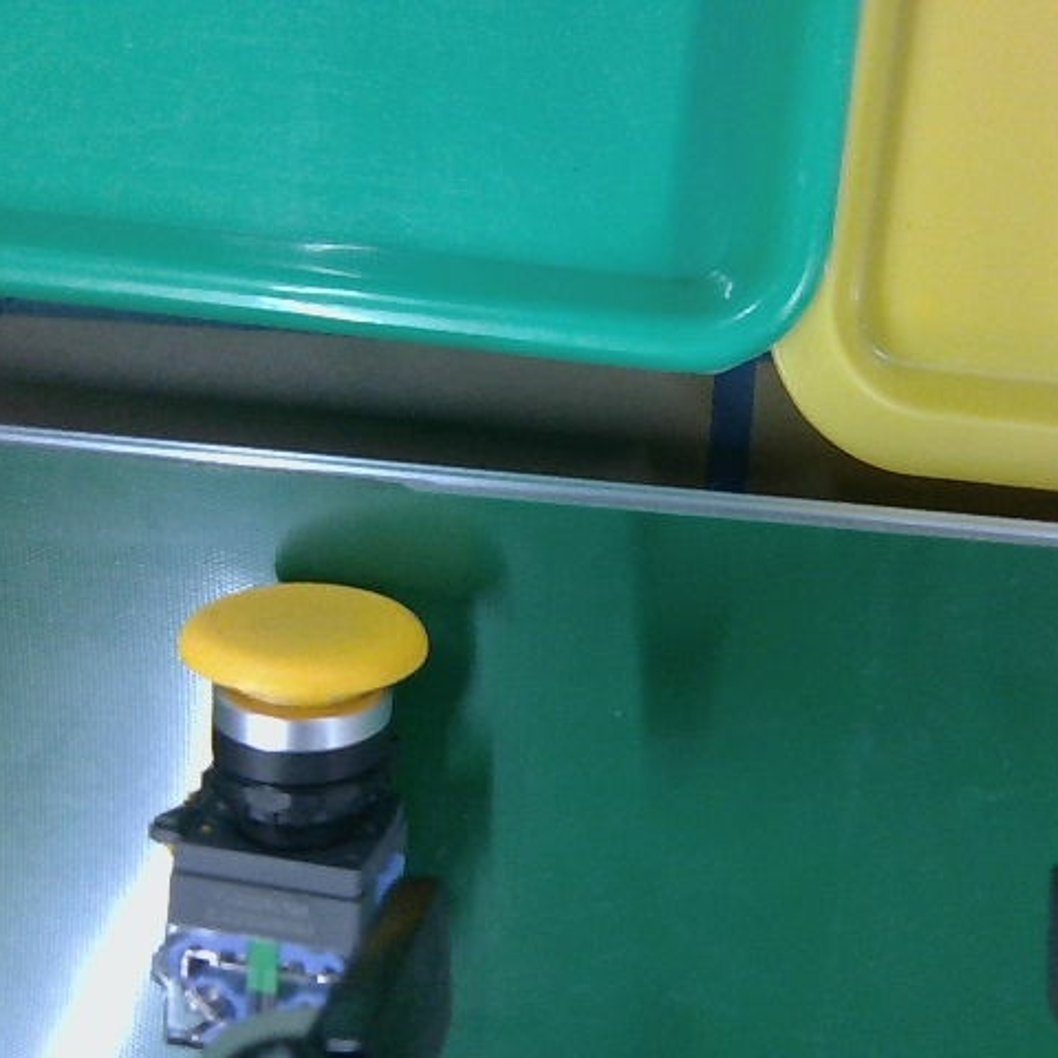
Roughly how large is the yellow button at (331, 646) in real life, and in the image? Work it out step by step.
Physical size ~ 4.0 cm
Edges: (179, 646), (426, 646)
Apparent size = 426 - 179 = 247 px
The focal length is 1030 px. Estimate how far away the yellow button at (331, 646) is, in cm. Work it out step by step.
Distance from the camera = focal length * physical size / apparent size = 1030 * 4.0 / 247 = 16.7 cm
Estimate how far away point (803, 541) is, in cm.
18.6
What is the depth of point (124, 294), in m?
0.219
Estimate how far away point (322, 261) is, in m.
0.237
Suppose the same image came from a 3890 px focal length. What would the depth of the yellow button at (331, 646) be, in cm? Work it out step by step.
Distance from the camera = focal length * physical size / apparent size = 3890 * 4.0 / 247 = 63.0 cm
